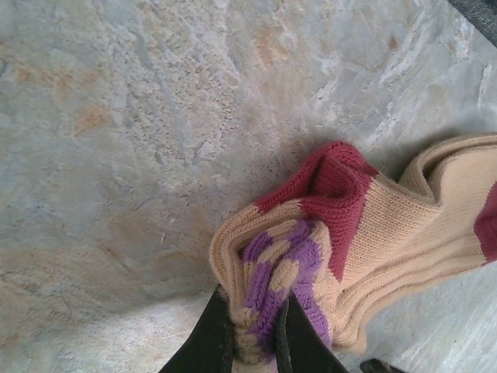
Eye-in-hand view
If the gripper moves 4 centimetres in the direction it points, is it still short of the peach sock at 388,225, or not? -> no
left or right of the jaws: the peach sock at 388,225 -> right
